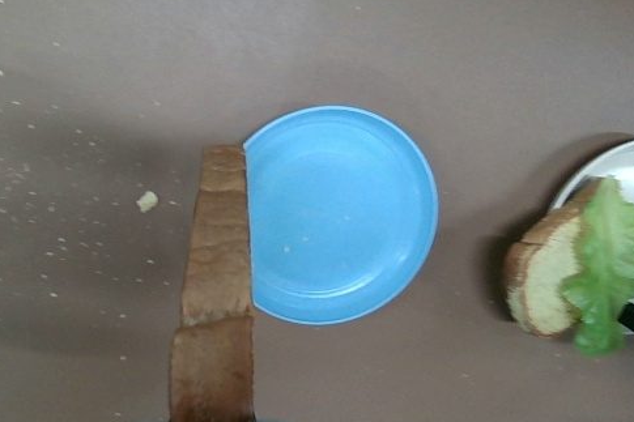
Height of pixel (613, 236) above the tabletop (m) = 0.050
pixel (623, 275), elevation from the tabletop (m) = 0.050
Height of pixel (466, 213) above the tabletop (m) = 0.000
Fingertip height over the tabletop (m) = 0.294
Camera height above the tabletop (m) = 0.436
